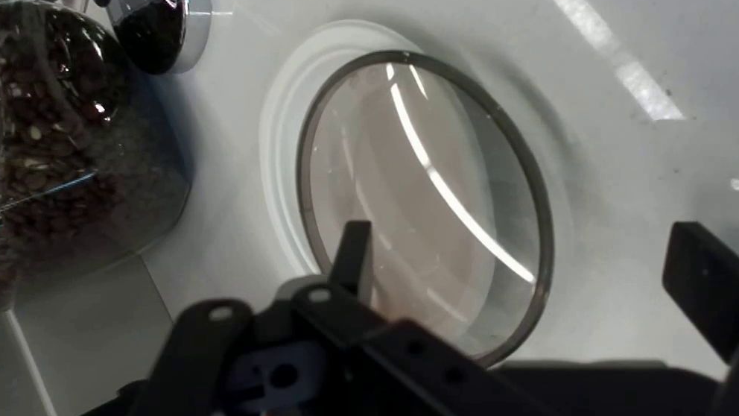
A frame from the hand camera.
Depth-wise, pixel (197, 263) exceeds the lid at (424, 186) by 207 millimeters.
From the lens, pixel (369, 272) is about 145 millimeters away.
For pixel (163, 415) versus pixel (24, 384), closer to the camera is pixel (163, 415).
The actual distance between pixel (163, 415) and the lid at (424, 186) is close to 163 millimeters.
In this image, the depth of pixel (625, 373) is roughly 93 millimeters.
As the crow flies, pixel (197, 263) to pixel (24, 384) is 156 millimeters.
